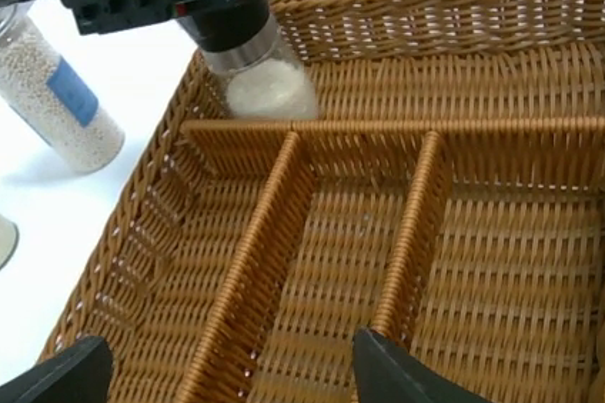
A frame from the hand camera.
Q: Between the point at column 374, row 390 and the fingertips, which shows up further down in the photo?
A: The point at column 374, row 390 is further down in the photo.
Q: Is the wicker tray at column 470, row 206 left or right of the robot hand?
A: Right, as far as I can tell.
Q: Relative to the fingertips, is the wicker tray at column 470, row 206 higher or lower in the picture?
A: The wicker tray at column 470, row 206 is higher in the picture.
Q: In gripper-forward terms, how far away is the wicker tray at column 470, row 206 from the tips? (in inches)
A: I'd say 6.1 in.
